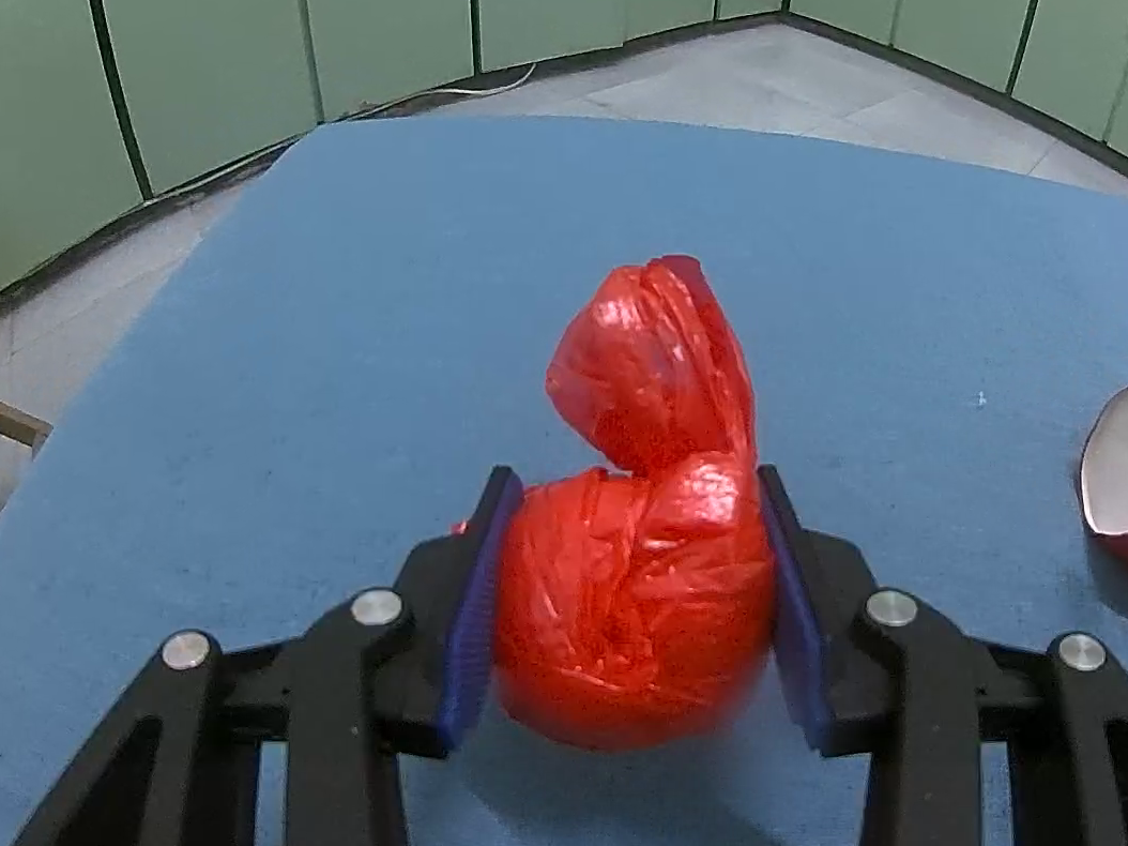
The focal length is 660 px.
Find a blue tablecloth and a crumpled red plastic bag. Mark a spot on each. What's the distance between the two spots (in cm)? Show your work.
Blue tablecloth: pixel (375, 310), depth ~ 22.4 cm
Crumpled red plastic bag: pixel (636, 568), depth ~ 9.4 cm
Offset in the image plane ~ 10.3 cm
Depth offset = 22.4 - 9.4 = 13.0 cm
Total distance = sqrt(offset in the image plane**2 + depth offset**2) = sqrt(10.3**2 + 13.0**2) = 16.6 cm
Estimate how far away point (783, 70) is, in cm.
191.3
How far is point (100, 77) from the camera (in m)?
0.892
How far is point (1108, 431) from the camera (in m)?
0.168
